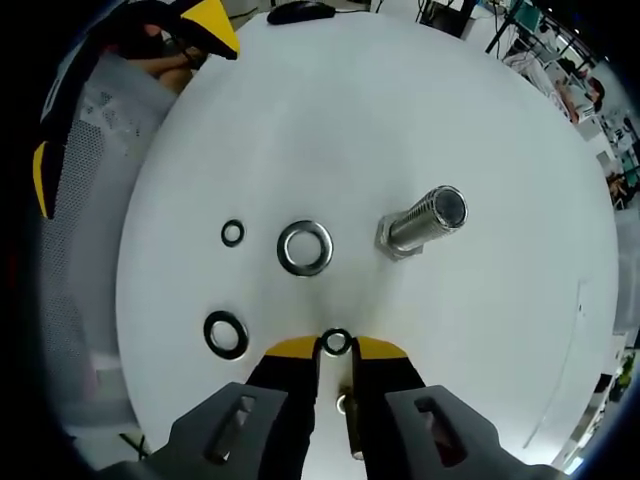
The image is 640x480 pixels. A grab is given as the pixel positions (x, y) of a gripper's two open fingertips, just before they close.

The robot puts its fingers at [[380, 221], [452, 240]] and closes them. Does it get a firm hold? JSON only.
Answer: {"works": true}

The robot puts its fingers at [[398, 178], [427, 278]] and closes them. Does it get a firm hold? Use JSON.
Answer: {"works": true}

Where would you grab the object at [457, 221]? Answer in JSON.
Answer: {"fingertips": [[404, 197], [423, 257]]}

